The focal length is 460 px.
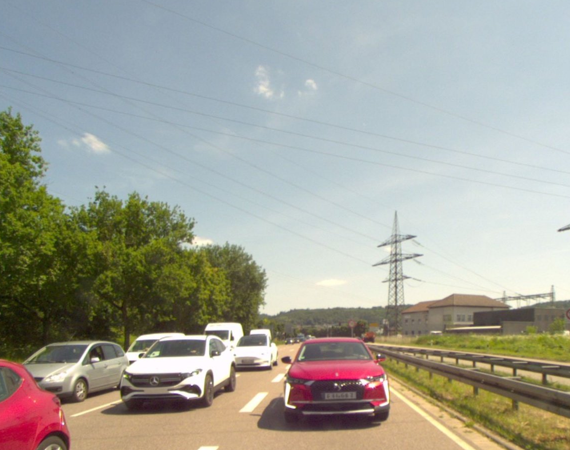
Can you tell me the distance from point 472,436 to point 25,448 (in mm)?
5871

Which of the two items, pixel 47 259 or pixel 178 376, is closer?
pixel 178 376

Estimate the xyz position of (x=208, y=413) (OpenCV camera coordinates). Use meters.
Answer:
(-1.69, 4.08, 9.44)

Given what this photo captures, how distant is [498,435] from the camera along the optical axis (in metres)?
5.96

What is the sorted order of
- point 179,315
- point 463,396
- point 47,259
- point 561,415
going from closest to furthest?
point 561,415 → point 463,396 → point 47,259 → point 179,315

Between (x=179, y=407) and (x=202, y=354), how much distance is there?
146 cm

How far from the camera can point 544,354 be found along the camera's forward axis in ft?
99.7

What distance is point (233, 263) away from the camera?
2459 inches

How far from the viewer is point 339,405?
22.3 ft

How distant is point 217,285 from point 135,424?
133 feet

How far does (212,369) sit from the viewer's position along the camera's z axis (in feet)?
33.8

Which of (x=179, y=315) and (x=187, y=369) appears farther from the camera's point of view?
(x=179, y=315)

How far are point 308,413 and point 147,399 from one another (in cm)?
357

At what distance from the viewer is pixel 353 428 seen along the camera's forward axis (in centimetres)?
728

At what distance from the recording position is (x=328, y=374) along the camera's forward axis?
24.1ft

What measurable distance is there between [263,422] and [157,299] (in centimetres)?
2257

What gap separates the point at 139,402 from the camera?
9.04 m

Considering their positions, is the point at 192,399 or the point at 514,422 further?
the point at 192,399

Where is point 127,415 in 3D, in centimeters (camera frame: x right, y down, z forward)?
(-343, 410, 946)

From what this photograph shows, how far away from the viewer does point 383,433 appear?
22.4 feet

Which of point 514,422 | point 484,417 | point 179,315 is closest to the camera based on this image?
point 514,422

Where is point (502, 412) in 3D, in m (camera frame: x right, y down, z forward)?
(3.92, 3.30, 7.40)

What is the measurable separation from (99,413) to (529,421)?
9.08 m
